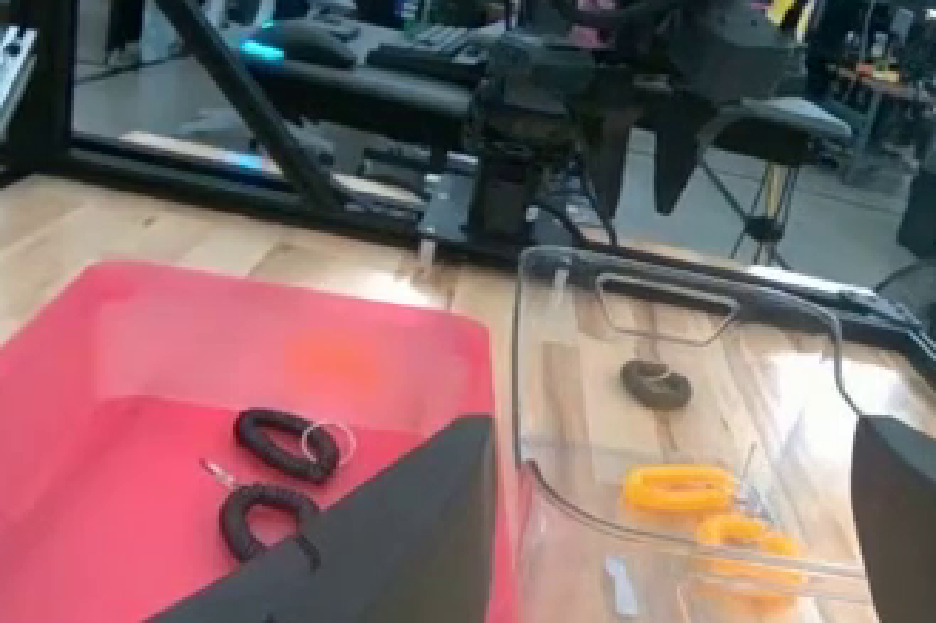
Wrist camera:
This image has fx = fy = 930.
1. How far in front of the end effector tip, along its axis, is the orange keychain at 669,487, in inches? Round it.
12 in.
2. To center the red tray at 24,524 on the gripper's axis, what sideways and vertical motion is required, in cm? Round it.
23 cm to the left, 15 cm down.
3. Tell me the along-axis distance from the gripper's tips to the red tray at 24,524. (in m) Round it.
0.20 m.
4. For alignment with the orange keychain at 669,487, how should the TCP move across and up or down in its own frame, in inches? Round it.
1 in to the right, 8 in down.
